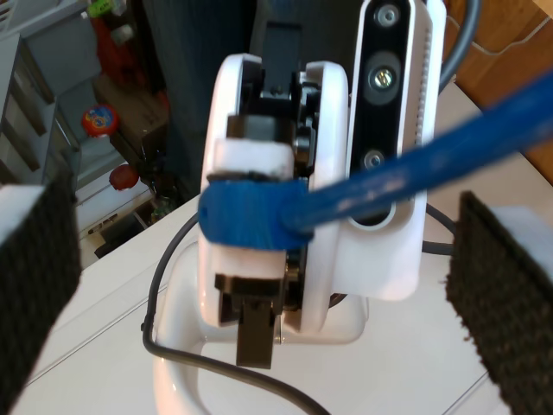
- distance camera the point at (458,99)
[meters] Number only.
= 1.885
